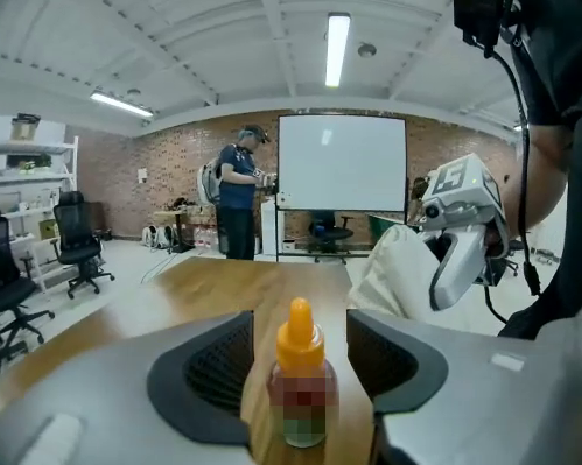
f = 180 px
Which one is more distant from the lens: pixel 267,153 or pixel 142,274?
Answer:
pixel 267,153
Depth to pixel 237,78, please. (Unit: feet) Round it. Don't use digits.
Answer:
seven feet
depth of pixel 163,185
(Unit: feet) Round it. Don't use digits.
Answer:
eleven feet
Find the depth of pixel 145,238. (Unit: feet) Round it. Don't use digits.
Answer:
ten feet
